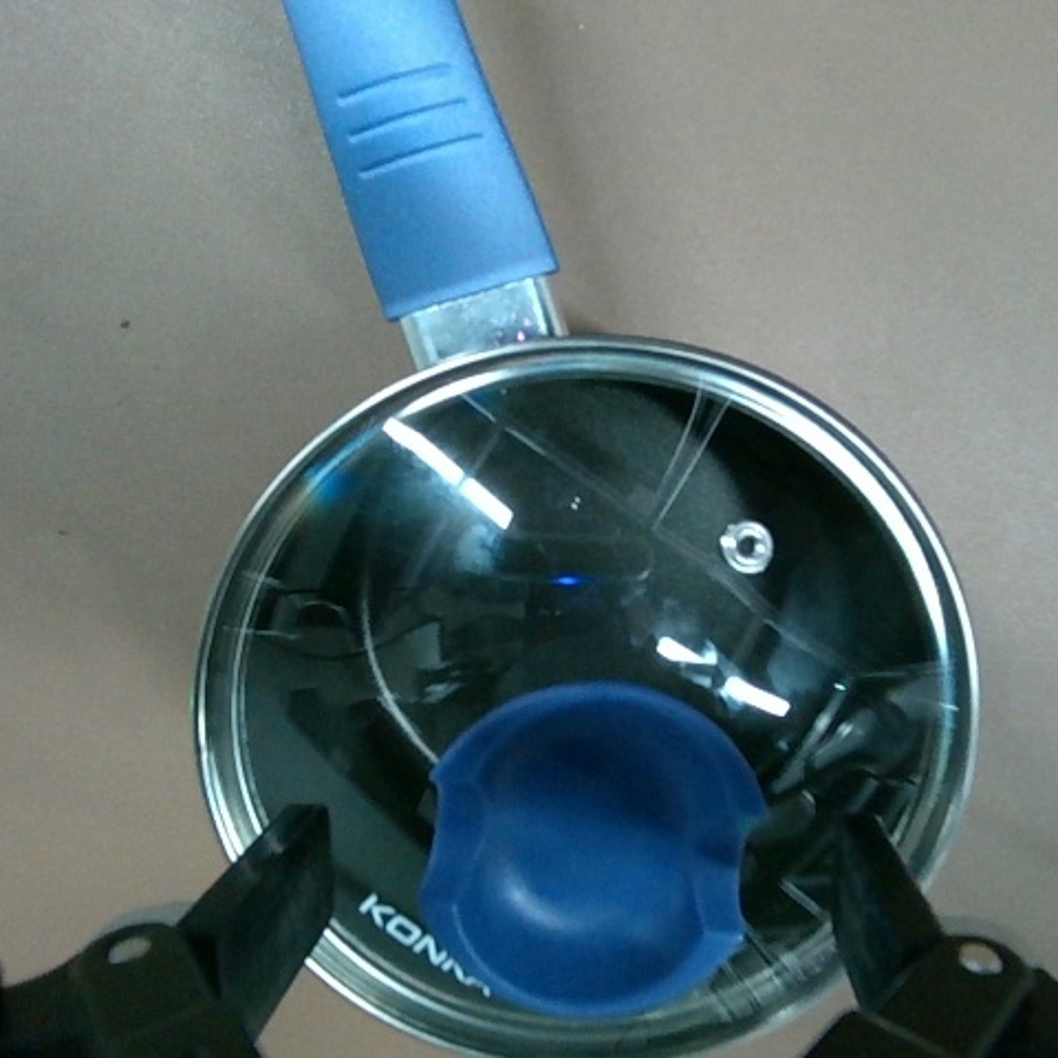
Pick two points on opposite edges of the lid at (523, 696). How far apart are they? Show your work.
Physical span ≈ 16.5 cm
Opposite edges: (197, 696), (975, 696)
Span in pixels = 975 - 197 = 778 px
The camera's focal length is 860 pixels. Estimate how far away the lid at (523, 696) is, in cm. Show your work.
Depth = focal length × physical span / span in pixels = 860 × 16.5 / 778 = 18.2 cm
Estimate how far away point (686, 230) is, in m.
0.247
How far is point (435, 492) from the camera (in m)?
0.185
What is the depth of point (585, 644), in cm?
19.4
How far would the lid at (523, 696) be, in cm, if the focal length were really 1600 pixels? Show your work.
Depth = focal length × physical span / span in pixels = 1600 × 16.5 / 778 = 33.9 cm
